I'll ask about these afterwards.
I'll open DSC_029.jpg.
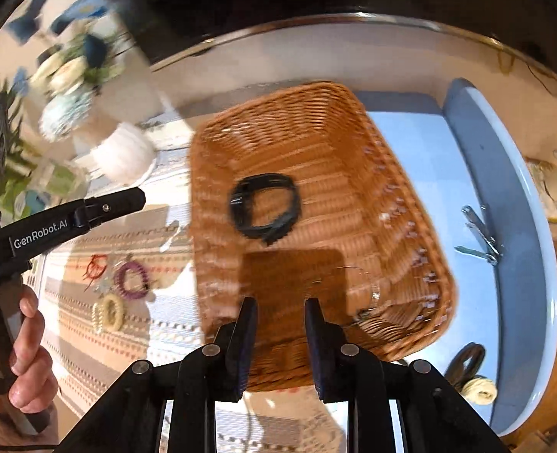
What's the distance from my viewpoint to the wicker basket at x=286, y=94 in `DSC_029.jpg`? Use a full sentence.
The wicker basket at x=286, y=94 in `DSC_029.jpg` lies at roughly 248 millimeters from the camera.

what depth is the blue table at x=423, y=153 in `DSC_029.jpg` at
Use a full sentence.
The distance from the camera to the blue table at x=423, y=153 in `DSC_029.jpg` is 248 millimeters.

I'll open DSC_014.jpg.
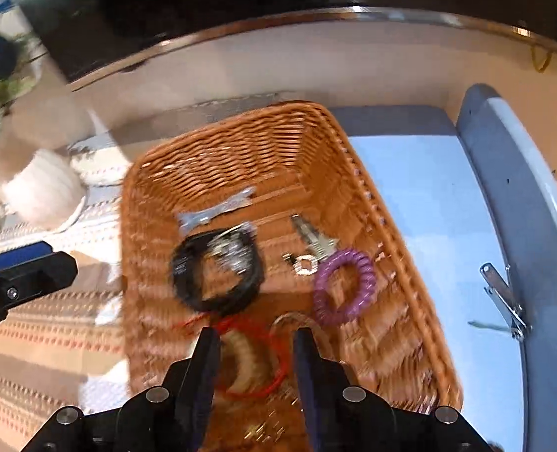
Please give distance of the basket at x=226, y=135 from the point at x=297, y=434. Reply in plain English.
Straight-line distance, the basket at x=226, y=135 to the point at x=297, y=434: 249 millimeters.

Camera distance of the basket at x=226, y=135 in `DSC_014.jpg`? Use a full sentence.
From the look of it, the basket at x=226, y=135 in `DSC_014.jpg` is 267 millimeters from the camera.

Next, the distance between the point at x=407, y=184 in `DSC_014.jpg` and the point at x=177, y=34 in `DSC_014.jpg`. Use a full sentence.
The distance from the point at x=407, y=184 in `DSC_014.jpg` to the point at x=177, y=34 in `DSC_014.jpg` is 235 millimeters.

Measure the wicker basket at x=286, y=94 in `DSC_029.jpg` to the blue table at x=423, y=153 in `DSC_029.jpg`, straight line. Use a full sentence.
The straight-line distance between the wicker basket at x=286, y=94 in `DSC_029.jpg` and the blue table at x=423, y=153 in `DSC_029.jpg` is 182 millimeters.

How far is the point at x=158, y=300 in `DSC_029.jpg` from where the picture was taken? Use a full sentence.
Seen from the camera, the point at x=158, y=300 in `DSC_029.jpg` lies at a depth of 259 millimeters.

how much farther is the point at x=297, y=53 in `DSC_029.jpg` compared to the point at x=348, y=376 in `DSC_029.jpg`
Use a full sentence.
From the camera, the point at x=297, y=53 in `DSC_029.jpg` is more distant than the point at x=348, y=376 in `DSC_029.jpg` by 205 millimeters.

